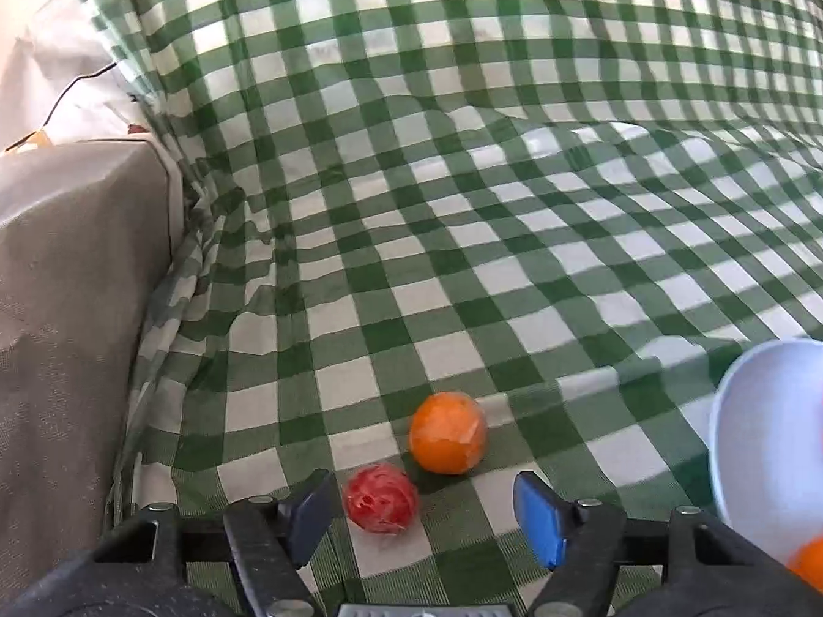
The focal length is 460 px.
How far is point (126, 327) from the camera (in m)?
0.239
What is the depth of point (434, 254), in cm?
34.3
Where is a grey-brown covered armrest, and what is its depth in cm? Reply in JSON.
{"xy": [43, 305], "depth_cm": 16.2}
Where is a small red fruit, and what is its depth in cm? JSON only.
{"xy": [382, 499], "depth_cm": 18.5}
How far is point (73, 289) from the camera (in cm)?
18.8
